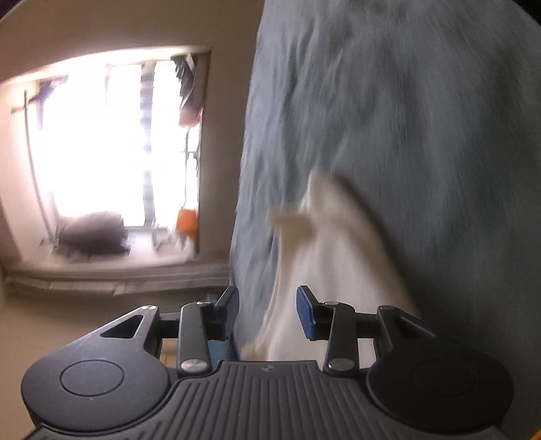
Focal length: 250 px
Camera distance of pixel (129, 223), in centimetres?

roughly 231.8 cm

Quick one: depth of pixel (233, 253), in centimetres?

roughly 80.0 cm

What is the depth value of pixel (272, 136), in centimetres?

roughly 37.6 cm

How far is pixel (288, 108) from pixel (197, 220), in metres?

roughly 1.516 m

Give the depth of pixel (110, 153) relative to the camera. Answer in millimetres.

roughly 1875 mm

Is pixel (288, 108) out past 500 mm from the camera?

no

